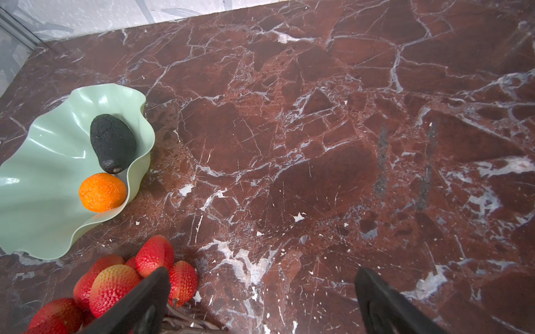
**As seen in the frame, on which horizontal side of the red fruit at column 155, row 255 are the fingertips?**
right

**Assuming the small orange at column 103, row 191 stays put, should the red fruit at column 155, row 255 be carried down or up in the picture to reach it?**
up

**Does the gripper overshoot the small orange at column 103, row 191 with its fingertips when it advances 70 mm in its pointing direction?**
nope

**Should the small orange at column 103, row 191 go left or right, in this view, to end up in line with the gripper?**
right

